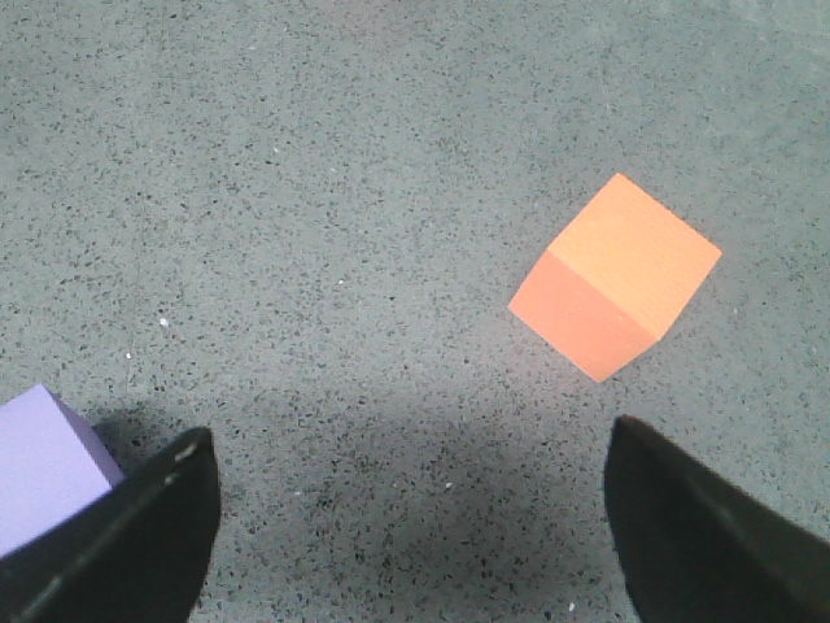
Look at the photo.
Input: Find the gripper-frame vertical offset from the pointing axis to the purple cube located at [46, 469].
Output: down by 5.4 cm
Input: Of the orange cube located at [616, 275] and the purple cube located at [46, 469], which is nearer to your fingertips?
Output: the purple cube
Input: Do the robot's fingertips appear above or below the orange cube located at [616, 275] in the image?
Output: below
